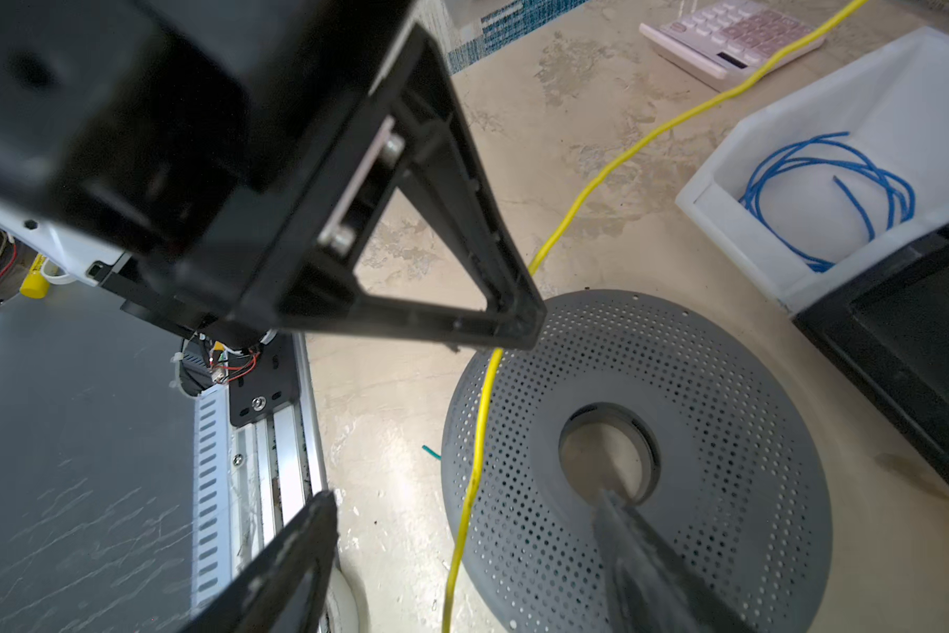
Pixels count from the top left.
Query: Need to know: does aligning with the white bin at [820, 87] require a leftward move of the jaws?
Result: no
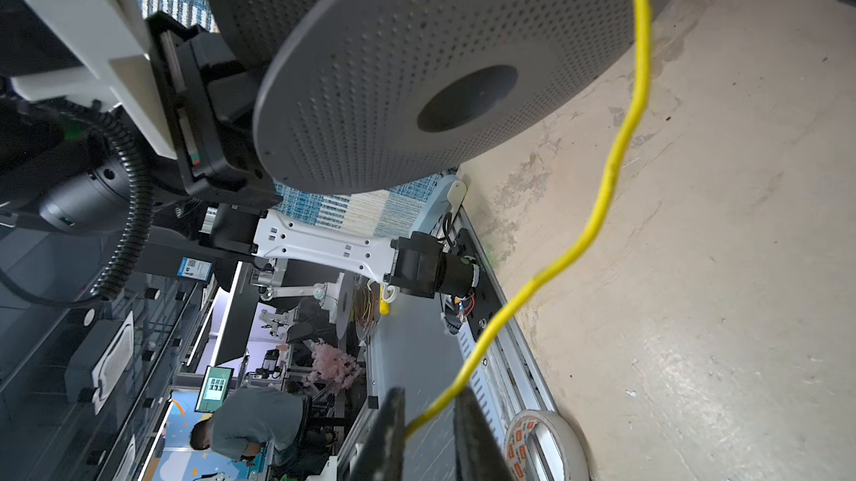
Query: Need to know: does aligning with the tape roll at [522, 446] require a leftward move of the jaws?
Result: no
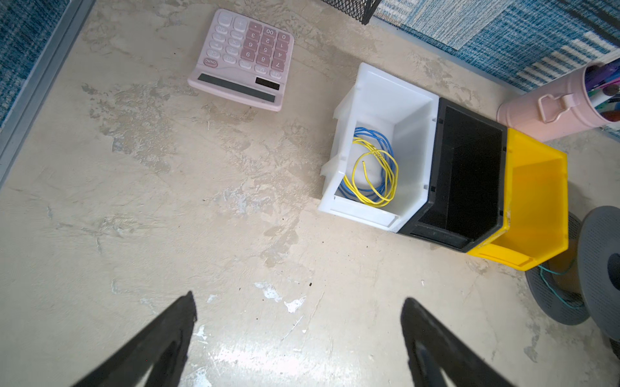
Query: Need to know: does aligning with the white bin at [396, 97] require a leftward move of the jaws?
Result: no
